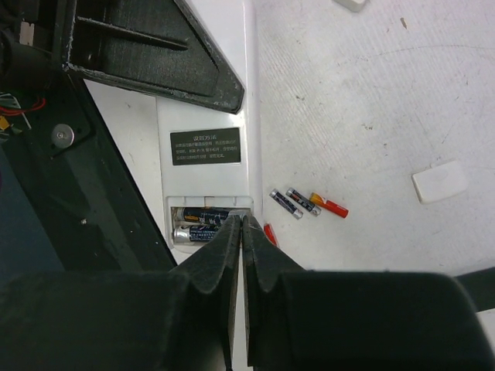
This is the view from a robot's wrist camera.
**Question:** the dark label seen at <217, 146> how wide
Give it in centimeters.
**Answer:** 1.6 centimetres

**Question:** In this picture, how far from the camera is the dark label seen at <217, 146>?
1. 14.9 centimetres 2. 25.9 centimetres
**Answer:** 1.

**Question:** So how far away from us is the dark battery seen at <202, 216> in this picture?
1. 16.1 centimetres 2. 71.4 centimetres 3. 7.7 centimetres 4. 33.9 centimetres
**Answer:** 1.

